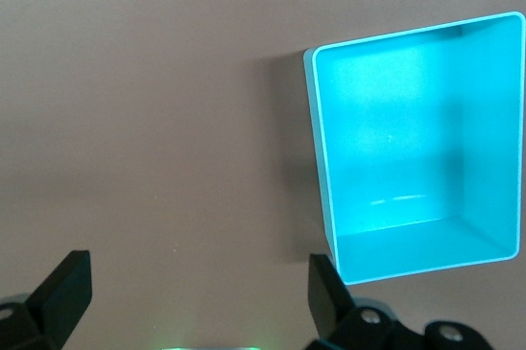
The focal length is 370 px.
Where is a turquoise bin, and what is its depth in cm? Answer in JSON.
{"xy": [416, 108], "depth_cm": 54.1}
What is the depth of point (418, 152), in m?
0.559
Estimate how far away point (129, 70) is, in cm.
52.0
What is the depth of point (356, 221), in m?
0.587
